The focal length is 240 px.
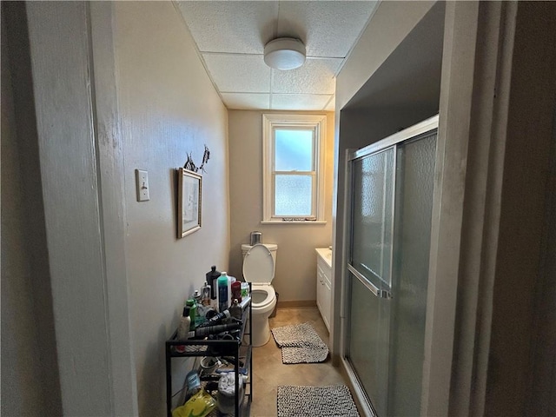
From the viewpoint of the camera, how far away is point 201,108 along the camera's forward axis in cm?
167

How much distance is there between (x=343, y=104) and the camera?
1685 millimetres

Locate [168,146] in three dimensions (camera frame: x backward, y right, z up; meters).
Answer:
(-1.12, -0.52, 0.29)

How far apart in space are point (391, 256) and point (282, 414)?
120cm

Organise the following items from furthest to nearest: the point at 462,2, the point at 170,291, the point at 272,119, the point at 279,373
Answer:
the point at 272,119
the point at 279,373
the point at 170,291
the point at 462,2

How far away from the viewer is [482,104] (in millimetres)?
351

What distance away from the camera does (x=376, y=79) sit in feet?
4.21

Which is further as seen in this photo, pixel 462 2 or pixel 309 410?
pixel 309 410

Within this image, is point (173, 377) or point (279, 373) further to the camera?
point (279, 373)

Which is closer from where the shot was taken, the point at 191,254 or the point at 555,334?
the point at 555,334

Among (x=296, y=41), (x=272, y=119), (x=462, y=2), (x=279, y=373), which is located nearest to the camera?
(x=462, y=2)

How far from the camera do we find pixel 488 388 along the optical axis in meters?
0.37

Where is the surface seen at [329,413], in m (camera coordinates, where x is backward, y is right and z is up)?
(-1.47, 0.32, -1.27)

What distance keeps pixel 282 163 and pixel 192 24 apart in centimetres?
167

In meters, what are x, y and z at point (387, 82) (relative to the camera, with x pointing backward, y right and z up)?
(-1.31, 0.61, 0.70)

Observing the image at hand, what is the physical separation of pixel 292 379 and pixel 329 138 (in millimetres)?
2338

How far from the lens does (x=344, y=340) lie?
183 cm

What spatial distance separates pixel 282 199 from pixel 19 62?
2.55m

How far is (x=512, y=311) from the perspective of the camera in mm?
350

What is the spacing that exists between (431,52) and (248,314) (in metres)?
1.83

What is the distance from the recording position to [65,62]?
1.12ft

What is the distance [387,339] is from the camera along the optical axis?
1273mm

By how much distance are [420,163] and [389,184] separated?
0.25 m
